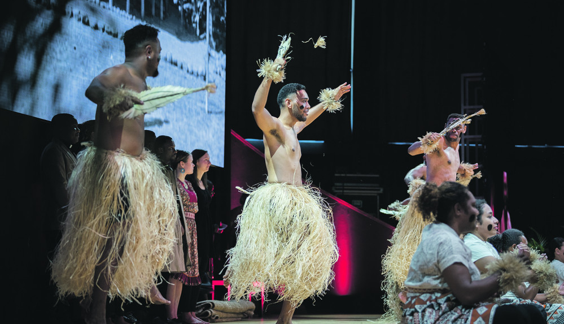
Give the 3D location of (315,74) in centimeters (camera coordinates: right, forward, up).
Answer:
(39, 1329, 100)

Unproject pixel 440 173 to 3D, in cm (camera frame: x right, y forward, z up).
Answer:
(117, 857, -9)

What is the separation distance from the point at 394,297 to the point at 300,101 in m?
2.21

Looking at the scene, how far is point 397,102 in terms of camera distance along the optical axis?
44.5 ft

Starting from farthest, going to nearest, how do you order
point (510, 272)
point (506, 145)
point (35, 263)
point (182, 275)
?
point (506, 145), point (182, 275), point (35, 263), point (510, 272)

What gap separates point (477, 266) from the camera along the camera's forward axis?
566 cm

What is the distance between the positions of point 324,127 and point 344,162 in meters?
0.51

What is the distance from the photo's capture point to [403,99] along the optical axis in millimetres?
13548

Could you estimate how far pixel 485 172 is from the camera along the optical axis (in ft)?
41.5

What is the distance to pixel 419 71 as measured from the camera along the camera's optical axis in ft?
44.4

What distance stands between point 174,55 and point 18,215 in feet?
9.64

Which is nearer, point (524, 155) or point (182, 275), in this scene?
point (182, 275)

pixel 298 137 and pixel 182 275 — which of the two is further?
pixel 298 137

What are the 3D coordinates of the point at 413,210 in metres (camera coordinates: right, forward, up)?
(0.96, 8.45, -0.35)

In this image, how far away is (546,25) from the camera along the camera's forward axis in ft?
42.1

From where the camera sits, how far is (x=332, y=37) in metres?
13.4

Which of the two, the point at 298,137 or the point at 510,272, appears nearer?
the point at 510,272

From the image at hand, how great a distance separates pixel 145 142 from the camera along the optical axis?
759 centimetres

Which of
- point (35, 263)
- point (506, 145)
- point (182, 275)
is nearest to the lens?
point (35, 263)

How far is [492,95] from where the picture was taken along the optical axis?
12658 millimetres

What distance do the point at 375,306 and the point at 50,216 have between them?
6627 millimetres

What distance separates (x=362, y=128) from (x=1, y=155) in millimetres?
8199

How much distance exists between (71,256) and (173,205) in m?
0.82
